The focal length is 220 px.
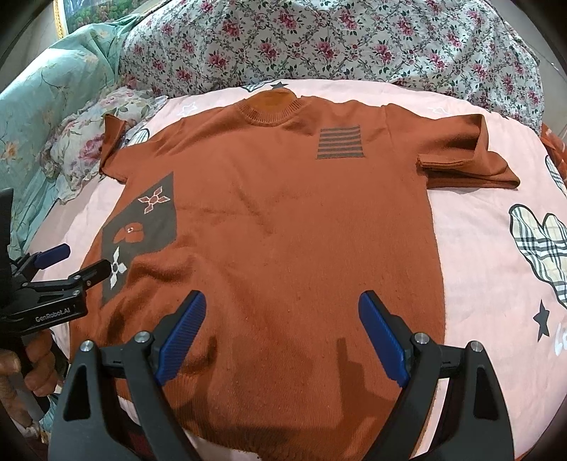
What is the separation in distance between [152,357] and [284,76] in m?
0.598

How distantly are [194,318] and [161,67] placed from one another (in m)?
0.732

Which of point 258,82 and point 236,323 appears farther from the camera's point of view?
point 258,82

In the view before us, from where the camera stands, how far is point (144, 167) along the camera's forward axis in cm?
35.3

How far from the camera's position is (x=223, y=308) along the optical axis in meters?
0.159

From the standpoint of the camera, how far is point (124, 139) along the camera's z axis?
0.472 m

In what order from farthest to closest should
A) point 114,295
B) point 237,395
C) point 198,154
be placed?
point 198,154, point 114,295, point 237,395

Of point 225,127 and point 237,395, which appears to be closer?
point 237,395

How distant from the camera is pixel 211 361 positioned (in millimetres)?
146

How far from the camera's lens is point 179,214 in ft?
0.880

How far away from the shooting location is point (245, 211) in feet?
0.839

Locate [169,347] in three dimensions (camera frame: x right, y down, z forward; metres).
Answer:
(-0.043, 0.044, 0.068)

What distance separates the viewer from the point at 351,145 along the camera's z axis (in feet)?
0.976

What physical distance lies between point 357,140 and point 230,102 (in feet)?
1.043

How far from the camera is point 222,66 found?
439 mm

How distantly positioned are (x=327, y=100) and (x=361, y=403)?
44.8 cm

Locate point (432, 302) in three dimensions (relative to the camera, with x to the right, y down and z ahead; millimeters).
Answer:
(122, 55, 139)

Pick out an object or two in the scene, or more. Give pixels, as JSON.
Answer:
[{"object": "floral quilt", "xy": [319, 42]}]
